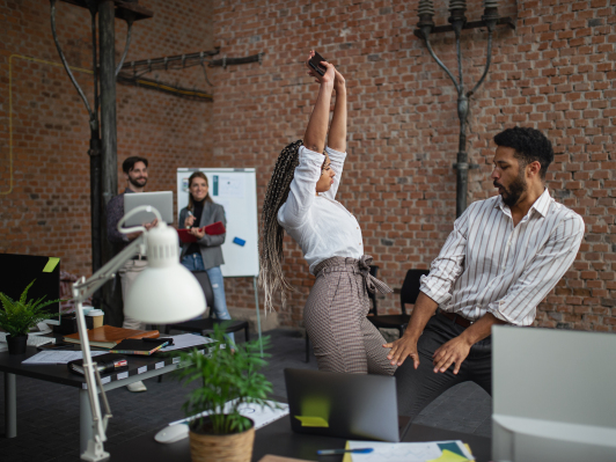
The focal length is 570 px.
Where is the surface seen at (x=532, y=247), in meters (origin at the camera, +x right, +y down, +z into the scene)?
(0.92, 0.07, 2.33)

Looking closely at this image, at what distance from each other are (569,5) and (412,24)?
1.34m

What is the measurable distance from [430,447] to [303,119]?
4695mm

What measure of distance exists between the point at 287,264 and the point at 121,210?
196cm

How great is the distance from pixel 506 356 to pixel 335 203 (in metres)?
1.35

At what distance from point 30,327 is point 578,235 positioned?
2.53 meters

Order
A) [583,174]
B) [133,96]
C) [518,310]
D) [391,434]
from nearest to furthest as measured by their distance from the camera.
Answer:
[391,434] → [518,310] → [583,174] → [133,96]

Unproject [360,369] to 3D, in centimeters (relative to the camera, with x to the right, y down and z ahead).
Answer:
(20, 53, 219)

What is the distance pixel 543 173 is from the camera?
2385 mm

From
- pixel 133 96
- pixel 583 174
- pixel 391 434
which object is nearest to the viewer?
pixel 391 434

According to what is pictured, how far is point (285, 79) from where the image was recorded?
6.00 meters

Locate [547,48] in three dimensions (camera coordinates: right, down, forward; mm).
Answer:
(1991, -1523, 4710)

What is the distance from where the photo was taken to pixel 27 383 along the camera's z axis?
473cm

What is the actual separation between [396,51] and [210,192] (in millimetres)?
2262

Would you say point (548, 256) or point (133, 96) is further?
point (133, 96)

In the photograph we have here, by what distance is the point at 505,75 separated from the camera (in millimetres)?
4893

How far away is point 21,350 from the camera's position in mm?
2747

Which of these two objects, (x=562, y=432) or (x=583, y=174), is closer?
(x=562, y=432)

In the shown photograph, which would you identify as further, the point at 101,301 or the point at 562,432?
the point at 101,301

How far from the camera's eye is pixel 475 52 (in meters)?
5.01

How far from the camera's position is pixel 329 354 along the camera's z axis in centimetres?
217

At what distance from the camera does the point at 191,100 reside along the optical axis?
9825mm

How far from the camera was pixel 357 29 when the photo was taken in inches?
220
